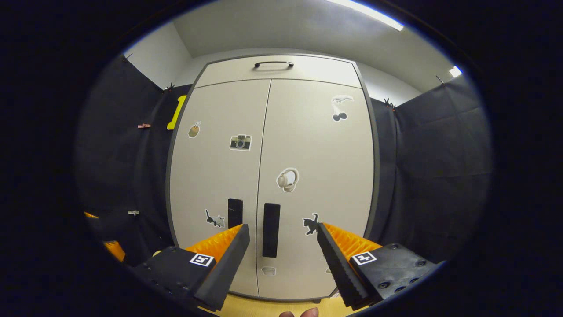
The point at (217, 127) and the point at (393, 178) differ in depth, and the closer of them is the point at (217, 127).
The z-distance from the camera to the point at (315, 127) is 292 mm.
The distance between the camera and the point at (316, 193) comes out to 271 mm.
